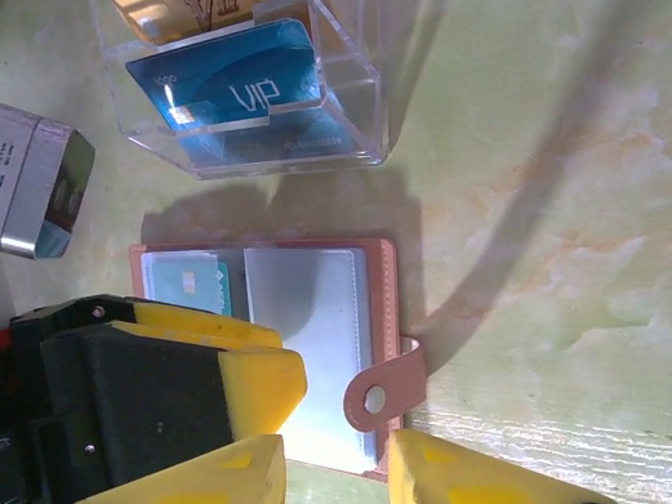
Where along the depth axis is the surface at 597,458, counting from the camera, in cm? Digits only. 17.5
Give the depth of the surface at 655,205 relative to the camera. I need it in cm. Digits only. 16.0
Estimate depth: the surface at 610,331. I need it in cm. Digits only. 16.9
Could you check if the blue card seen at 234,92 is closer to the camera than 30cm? Yes
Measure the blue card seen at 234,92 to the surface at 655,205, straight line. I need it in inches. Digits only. 6.1
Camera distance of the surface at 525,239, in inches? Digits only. 7.1
